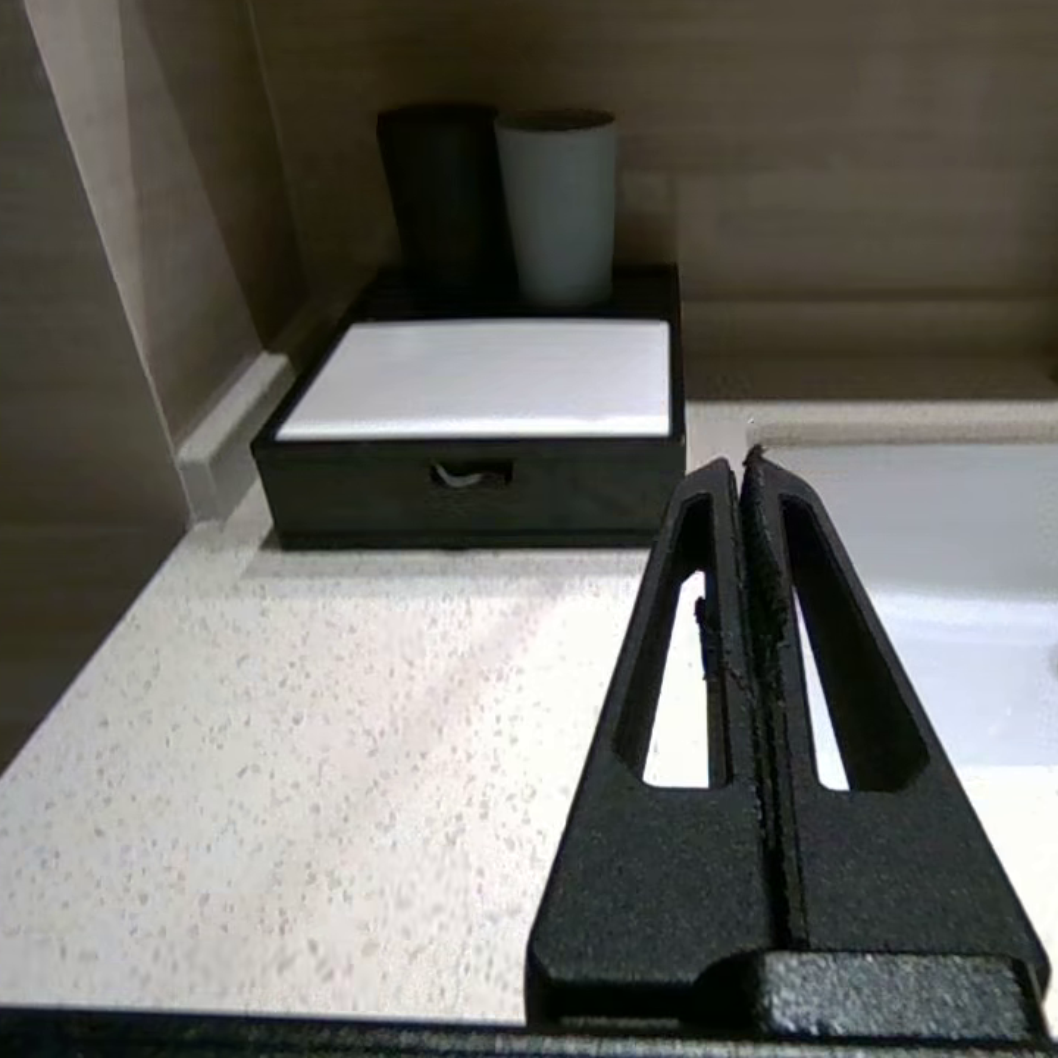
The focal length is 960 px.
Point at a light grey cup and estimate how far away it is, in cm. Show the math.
Location: (551, 141)
Edges: (553, 110), (573, 306)
Span in the image = sqrt((573 - 553)^2 + (306 - 110)^2) = 197 px
Actual span ≈ 12.2 cm
Distance = focal length * actual span / span in the image = 960 * 12.2 / 197 = 59.5 cm
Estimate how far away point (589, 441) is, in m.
0.47
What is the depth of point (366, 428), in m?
0.47
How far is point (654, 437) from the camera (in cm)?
46.6
